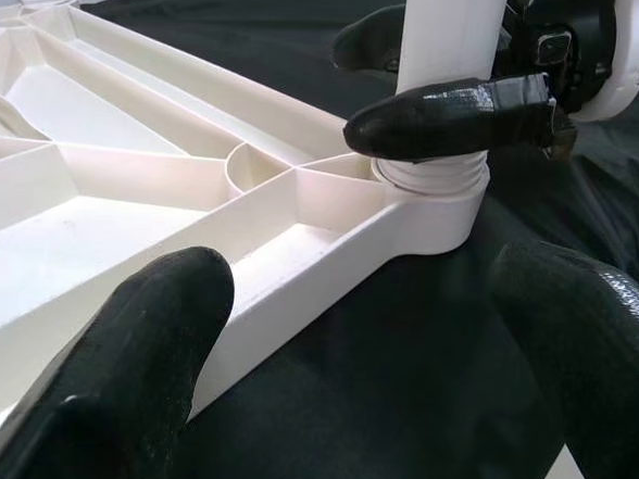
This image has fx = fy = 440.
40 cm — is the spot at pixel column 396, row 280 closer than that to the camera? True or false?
true

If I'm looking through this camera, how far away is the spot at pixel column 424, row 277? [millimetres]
189 mm, roughly.

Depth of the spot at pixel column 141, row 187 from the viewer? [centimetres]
That's 21 cm.

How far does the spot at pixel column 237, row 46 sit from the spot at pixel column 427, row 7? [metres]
Somewhere around 0.30 m.

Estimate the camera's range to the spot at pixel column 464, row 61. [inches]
It's roughly 6 in from the lens.

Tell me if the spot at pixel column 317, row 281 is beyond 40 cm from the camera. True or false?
false

